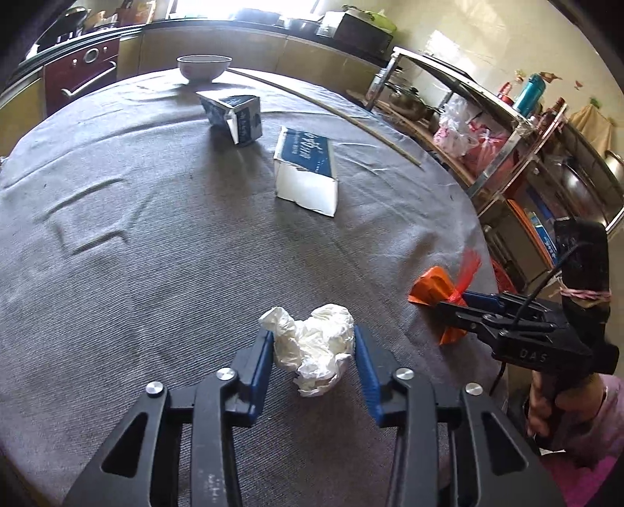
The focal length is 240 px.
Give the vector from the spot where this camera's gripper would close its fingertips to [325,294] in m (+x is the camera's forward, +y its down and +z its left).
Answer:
(0.038, -0.016, -0.010)

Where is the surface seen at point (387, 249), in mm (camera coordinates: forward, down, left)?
(221, -18, -73)

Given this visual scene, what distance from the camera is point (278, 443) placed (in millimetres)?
104

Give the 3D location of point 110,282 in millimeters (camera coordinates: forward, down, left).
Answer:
(115, 9, 131)

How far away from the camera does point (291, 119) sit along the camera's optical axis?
1.065ft

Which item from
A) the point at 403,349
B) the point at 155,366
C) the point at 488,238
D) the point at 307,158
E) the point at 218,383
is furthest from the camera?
the point at 488,238

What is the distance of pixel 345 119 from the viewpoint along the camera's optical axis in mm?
417

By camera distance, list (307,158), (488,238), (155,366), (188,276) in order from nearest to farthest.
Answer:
(155,366) → (188,276) → (307,158) → (488,238)

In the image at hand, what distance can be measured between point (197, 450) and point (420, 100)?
117.2 centimetres

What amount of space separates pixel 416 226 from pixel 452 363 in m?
0.163

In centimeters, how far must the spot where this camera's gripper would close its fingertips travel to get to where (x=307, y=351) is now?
2.8

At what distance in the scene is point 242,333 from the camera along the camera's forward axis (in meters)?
0.133

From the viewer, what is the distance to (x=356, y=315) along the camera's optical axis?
0.167 metres

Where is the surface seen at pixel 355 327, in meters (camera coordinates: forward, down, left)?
(0.113, 0.029, -0.021)

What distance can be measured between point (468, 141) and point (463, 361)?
75.9 centimetres

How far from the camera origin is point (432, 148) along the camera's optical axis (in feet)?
2.271

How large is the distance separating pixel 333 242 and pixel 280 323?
109 millimetres

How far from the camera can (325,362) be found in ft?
0.326

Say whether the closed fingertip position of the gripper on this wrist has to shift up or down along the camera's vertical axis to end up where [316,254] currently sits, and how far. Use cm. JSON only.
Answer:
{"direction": "up", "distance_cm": 4.5}

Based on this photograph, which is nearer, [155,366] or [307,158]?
[155,366]

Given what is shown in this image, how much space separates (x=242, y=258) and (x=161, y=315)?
0.068 meters

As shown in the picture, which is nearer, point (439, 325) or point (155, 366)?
point (155, 366)

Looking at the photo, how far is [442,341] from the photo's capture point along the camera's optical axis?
0.176 metres

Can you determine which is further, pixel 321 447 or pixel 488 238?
pixel 488 238

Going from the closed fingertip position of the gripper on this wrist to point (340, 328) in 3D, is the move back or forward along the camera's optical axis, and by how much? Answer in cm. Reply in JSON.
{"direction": "back", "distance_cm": 2.1}

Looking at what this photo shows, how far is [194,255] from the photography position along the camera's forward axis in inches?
5.87

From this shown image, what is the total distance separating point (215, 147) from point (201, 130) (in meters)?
0.049
